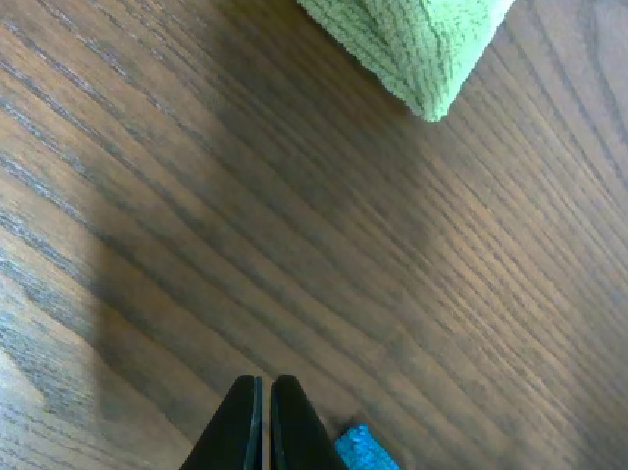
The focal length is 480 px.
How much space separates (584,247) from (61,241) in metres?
0.217

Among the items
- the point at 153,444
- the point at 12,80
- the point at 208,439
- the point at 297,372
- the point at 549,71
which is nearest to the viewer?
the point at 208,439

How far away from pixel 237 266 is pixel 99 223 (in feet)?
0.140

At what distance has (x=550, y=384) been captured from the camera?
22.4 centimetres

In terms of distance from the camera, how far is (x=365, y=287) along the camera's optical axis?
0.171 meters

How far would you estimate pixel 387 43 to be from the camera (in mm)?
150

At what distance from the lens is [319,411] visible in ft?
0.543

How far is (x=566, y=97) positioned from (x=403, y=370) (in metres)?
0.136

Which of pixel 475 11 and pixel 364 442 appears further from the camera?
pixel 364 442

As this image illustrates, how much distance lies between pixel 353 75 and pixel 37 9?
0.096m

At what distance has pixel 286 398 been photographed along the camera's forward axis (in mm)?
80

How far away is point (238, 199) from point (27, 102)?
63 millimetres

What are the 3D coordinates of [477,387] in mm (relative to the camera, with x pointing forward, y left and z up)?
(202, -66, -62)

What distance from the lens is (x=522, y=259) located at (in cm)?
20.9

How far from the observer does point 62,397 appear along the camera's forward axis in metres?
0.124

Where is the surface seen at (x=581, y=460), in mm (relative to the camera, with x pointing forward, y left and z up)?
(240, -126, -107)

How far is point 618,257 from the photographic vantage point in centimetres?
24.1

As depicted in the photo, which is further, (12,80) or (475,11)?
(475,11)

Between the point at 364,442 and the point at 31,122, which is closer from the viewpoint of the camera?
the point at 31,122

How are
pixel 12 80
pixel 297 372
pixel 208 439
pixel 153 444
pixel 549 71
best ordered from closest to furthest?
pixel 208 439 → pixel 12 80 → pixel 153 444 → pixel 297 372 → pixel 549 71

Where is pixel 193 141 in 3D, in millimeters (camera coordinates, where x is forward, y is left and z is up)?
(136, 35, 27)

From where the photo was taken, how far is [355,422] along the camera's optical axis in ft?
0.567

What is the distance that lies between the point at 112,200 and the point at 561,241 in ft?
0.616
